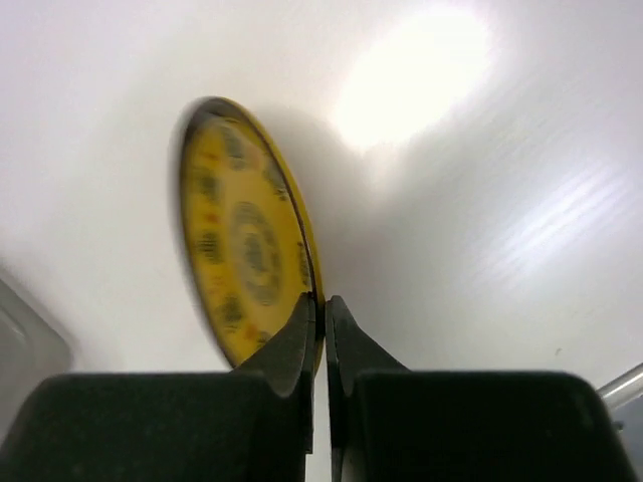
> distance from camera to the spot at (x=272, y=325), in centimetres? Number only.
18.3
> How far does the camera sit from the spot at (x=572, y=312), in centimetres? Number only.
21.5
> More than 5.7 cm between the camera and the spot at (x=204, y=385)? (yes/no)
no
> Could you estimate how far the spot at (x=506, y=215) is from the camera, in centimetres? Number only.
21.0
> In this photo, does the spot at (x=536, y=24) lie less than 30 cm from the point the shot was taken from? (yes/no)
yes
